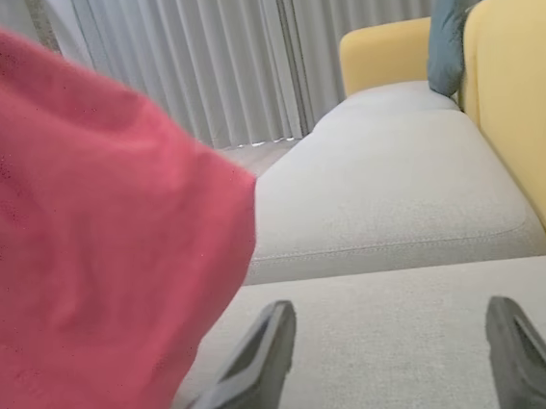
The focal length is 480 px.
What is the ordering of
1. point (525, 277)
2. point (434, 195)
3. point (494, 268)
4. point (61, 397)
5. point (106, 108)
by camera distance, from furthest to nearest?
1. point (434, 195)
2. point (494, 268)
3. point (525, 277)
4. point (106, 108)
5. point (61, 397)

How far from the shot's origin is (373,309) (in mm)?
375

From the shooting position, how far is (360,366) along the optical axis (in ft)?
0.978

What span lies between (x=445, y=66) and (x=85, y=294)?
1.817 metres

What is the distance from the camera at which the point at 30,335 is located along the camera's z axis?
7.01 inches

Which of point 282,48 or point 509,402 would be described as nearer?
point 509,402

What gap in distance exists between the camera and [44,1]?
3773mm

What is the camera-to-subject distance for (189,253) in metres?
0.173

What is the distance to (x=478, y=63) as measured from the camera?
4.770 ft

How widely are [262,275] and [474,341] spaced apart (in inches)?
16.03

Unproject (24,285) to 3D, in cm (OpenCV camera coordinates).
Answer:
(-8.4, 2.9, 18.2)

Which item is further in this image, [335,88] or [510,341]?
[335,88]

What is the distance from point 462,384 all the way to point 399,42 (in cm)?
271.8

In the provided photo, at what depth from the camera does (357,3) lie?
3.583 metres

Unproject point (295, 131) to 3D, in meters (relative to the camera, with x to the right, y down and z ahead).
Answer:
(0.185, -0.569, 3.931)

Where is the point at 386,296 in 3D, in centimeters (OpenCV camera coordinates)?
(9.5, 7.8, 39.2)

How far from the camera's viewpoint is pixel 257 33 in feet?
12.568

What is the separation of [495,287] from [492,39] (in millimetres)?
972

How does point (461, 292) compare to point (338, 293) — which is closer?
point (461, 292)

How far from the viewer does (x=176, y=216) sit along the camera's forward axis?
17.5 cm

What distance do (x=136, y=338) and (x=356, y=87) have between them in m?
2.886

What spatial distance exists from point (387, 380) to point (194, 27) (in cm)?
399.9

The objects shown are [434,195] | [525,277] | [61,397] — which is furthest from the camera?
[434,195]
